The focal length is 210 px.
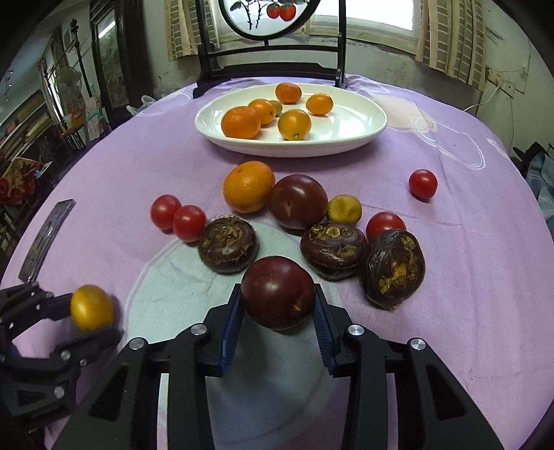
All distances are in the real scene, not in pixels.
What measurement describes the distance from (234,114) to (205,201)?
0.350 ft

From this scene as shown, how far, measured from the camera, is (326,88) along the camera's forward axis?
0.996ft

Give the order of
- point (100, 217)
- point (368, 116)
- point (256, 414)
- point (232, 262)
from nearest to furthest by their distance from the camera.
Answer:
point (256, 414)
point (232, 262)
point (100, 217)
point (368, 116)

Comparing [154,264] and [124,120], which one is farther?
[124,120]

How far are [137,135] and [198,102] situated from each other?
147 millimetres

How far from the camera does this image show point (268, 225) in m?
0.163

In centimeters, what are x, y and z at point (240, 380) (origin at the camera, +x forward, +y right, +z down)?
(9.9, -2.1, 8.1)

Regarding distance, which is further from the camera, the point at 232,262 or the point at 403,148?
the point at 403,148

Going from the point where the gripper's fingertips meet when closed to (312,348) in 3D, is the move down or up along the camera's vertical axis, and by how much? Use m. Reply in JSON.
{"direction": "down", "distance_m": 0.028}

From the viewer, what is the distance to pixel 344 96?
11.32 inches

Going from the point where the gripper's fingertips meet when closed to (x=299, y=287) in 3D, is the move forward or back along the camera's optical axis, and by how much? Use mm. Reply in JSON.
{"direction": "back", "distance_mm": 30}

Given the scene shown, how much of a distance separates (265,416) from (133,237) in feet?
0.588

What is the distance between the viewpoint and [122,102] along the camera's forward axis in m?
1.042

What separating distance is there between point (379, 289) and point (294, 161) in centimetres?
15.7

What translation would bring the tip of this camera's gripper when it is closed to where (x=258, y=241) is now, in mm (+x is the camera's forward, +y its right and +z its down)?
(26, -15, -33)

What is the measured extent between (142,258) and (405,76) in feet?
3.780

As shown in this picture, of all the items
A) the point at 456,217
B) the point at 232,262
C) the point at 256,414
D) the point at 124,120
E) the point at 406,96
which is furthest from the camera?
the point at 124,120

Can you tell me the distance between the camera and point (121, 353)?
56mm

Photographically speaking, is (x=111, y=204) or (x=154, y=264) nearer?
(x=154, y=264)

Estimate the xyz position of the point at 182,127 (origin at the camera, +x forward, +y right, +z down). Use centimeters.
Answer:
(29.5, -15.7, -17.9)

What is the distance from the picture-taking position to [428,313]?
0.111m

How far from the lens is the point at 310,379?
0.098 metres

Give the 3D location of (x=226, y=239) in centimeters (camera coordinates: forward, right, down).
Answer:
(13.5, -3.3, 0.2)

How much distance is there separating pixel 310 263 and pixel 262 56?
1190mm

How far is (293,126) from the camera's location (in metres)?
0.200

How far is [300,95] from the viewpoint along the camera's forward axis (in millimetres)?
298

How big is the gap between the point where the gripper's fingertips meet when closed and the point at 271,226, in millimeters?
55
